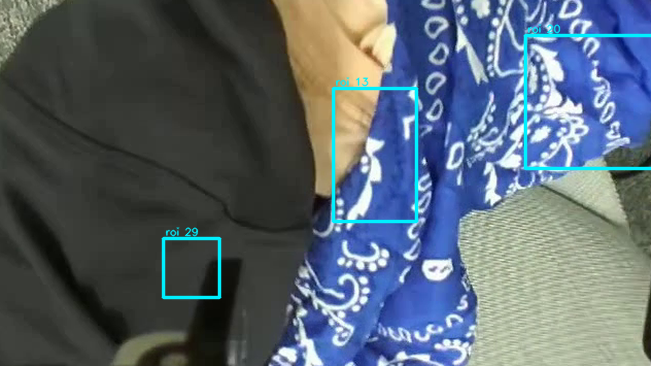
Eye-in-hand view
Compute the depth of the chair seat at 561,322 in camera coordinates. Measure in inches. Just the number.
26.8
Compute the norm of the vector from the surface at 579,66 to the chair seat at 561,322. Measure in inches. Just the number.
17.2
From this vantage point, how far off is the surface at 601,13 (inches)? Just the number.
11.4
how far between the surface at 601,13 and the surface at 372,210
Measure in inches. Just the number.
4.6
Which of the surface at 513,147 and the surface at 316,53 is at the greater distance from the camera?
surface at 513,147
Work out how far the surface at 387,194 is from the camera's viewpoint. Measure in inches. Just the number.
10.5
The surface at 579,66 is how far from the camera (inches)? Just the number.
11.6
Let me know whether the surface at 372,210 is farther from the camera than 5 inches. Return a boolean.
true
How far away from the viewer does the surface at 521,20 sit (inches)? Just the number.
10.8
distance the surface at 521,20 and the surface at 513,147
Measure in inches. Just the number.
2.2
